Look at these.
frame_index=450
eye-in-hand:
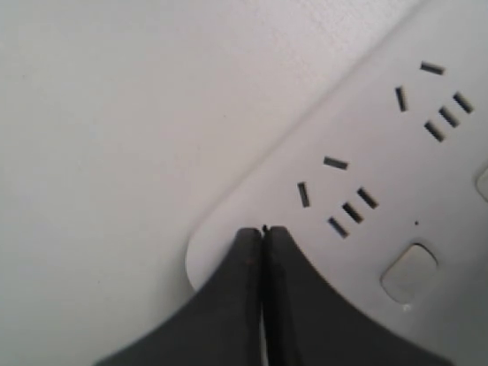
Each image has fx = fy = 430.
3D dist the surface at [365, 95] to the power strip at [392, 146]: 1.8 cm
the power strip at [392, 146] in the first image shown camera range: 13.0 cm
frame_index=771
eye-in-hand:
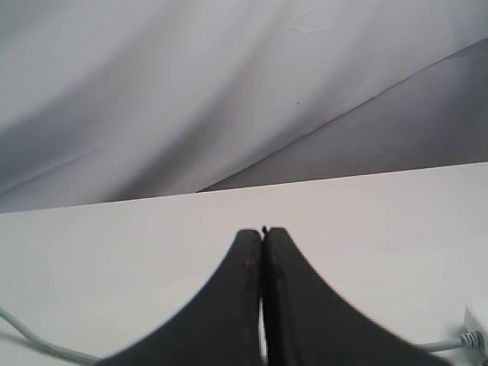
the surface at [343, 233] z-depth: 55.5 cm
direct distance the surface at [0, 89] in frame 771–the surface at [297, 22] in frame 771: 51.5 cm
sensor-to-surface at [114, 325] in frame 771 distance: 44.0 cm
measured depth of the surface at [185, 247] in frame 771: 56.0 cm
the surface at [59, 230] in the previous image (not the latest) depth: 14.8 cm
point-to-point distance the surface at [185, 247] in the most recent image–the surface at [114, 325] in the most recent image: 14.3 cm
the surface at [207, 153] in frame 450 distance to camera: 14.6 cm
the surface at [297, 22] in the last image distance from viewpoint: 77.3 cm
